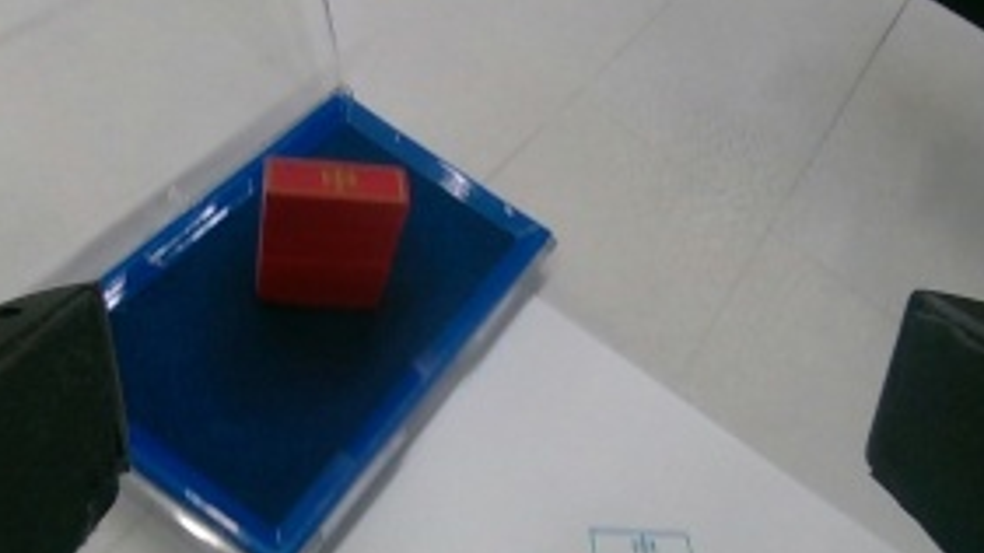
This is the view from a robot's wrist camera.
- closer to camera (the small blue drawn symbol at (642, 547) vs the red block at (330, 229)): The red block
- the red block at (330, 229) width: 3 centimeters
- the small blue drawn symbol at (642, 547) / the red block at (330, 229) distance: 12 centimeters
